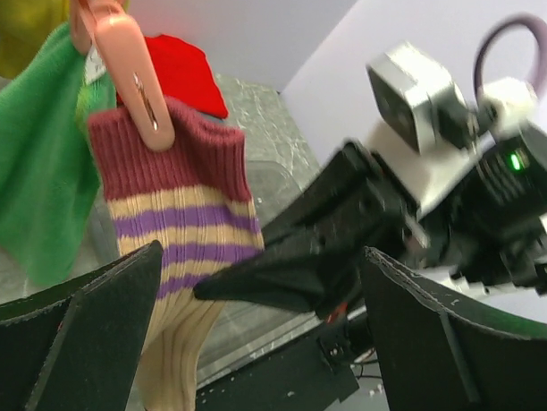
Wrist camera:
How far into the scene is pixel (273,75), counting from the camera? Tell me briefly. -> Somewhere near 1098 millimeters.
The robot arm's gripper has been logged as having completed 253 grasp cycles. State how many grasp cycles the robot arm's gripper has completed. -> The gripper has completed 253 grasp cycles.
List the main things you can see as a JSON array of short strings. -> ["striped sock", "orange-pink clip", "green cloth", "red cloth", "yellow cloth", "black robot gripper", "cables"]
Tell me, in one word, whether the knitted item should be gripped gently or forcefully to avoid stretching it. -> Gently
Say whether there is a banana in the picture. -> No, there isn't.
